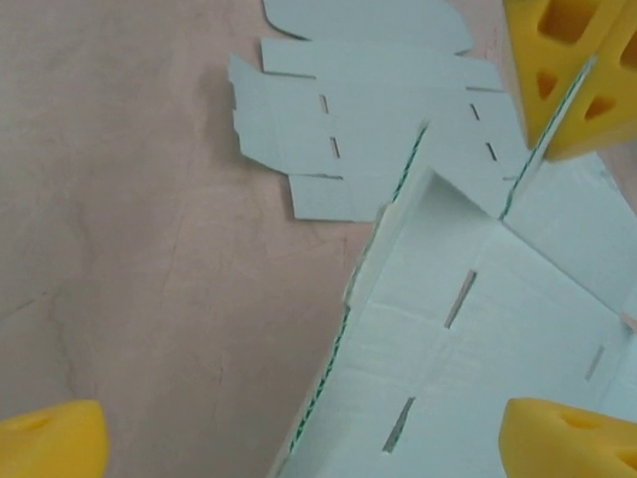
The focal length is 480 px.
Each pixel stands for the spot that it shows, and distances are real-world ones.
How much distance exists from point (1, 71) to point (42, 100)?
0.037 meters

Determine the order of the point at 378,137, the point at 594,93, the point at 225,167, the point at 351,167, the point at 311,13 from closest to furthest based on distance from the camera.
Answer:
the point at 594,93 → the point at 225,167 → the point at 351,167 → the point at 378,137 → the point at 311,13

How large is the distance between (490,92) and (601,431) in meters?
0.433

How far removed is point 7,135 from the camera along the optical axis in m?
0.300

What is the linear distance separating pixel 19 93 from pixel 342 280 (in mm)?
255

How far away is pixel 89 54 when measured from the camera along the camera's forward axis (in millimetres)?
349

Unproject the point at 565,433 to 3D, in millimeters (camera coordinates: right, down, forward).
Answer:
(39, 31, 75)

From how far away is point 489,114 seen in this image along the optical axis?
17.32 inches

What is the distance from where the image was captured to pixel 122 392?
0.248 m

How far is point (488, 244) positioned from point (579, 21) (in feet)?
0.212

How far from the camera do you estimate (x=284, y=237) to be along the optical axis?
1.054ft

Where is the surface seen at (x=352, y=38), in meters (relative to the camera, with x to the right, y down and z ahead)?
(0.031, -0.185, 0.441)

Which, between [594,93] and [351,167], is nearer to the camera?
[594,93]

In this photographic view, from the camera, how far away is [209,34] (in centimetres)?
39.4

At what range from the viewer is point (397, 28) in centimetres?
46.6

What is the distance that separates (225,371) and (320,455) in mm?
147

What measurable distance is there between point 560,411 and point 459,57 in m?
0.449

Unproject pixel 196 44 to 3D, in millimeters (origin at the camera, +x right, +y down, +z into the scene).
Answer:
(-100, -159, 385)

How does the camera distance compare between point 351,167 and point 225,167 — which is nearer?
point 225,167

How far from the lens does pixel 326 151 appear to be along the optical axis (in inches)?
14.42

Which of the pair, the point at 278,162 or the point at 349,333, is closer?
the point at 349,333

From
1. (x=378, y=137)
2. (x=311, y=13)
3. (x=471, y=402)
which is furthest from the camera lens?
(x=311, y=13)

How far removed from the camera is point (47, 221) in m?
0.280
